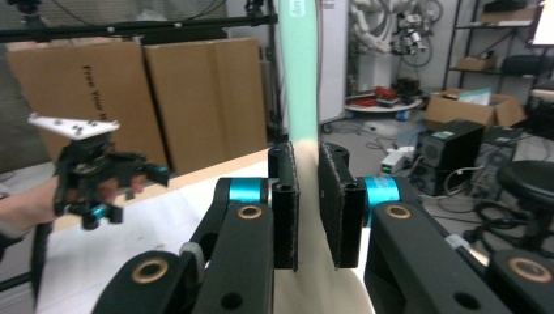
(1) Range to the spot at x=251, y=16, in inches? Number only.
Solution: 51.0
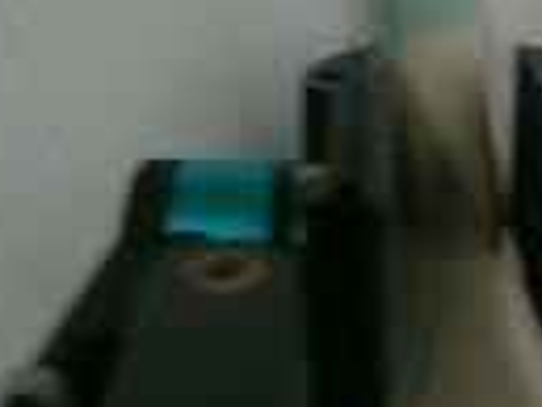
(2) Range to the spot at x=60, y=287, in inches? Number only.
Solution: 4.5
